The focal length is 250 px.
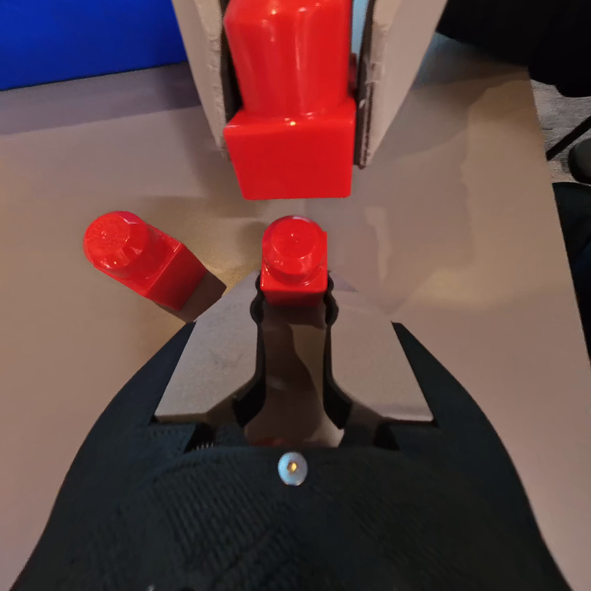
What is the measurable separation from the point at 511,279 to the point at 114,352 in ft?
0.807

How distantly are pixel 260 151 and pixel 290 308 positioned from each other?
0.101m

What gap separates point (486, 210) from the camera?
167mm

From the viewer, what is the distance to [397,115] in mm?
187

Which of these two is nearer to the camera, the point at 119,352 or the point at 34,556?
the point at 34,556

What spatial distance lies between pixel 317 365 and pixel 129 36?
264mm

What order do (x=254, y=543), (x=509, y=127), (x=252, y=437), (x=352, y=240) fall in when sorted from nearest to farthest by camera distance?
1. (x=254, y=543)
2. (x=252, y=437)
3. (x=352, y=240)
4. (x=509, y=127)

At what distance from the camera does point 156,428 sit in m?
0.060

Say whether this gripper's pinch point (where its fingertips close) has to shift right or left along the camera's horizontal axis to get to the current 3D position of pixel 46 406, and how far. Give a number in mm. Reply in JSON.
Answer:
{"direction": "left", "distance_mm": 139}

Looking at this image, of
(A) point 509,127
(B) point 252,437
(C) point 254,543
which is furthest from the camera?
(A) point 509,127

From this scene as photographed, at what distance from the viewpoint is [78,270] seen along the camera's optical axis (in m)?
0.159

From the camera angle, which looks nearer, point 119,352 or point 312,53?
point 312,53

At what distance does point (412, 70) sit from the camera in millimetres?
58

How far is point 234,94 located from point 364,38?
0.033m

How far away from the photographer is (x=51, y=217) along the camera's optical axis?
0.168 m

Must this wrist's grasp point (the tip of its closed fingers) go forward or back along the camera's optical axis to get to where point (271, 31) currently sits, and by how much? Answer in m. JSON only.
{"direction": "back", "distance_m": 0.106}

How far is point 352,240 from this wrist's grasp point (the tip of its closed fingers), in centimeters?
4.4

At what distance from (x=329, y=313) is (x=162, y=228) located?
12.9 cm

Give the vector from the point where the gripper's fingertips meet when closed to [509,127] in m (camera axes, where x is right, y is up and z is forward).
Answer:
(0.159, 0.110, 0.031)

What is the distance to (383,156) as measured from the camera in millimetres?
178

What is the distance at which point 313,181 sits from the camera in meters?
0.066

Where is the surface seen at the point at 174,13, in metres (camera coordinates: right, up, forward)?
(-0.083, 0.194, 0.170)

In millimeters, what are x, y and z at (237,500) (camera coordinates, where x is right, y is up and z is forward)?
(-11, -37, 45)

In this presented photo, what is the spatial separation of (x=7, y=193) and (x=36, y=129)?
56 mm

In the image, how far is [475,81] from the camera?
0.195 meters

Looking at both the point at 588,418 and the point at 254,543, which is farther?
the point at 588,418

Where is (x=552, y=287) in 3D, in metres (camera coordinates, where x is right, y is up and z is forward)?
(0.159, 0.005, 0.153)
